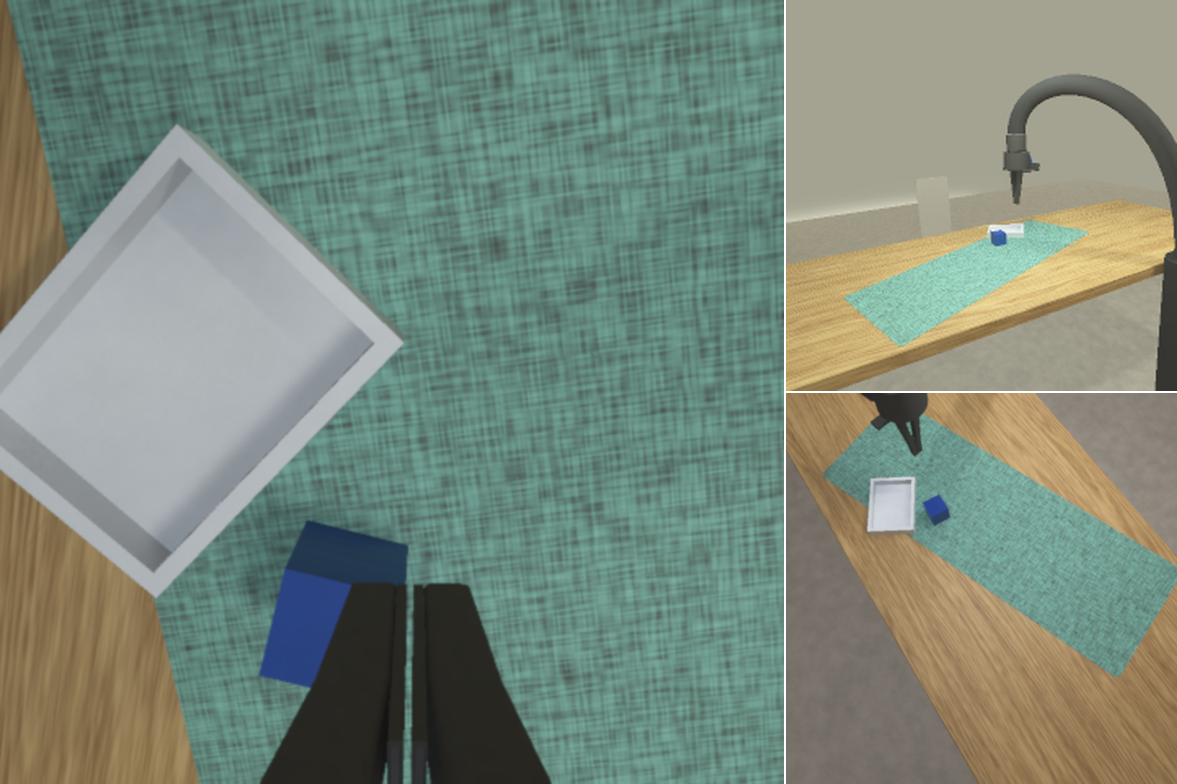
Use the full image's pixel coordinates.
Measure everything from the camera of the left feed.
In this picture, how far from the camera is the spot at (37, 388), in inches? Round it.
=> 9 inches
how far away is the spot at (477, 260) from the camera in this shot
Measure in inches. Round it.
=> 8 inches
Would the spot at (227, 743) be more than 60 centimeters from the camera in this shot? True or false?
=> False
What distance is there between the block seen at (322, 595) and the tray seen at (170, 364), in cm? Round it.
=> 9 centimeters
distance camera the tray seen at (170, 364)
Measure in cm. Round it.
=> 22 centimeters
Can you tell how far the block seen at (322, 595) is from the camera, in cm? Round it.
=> 19 centimeters
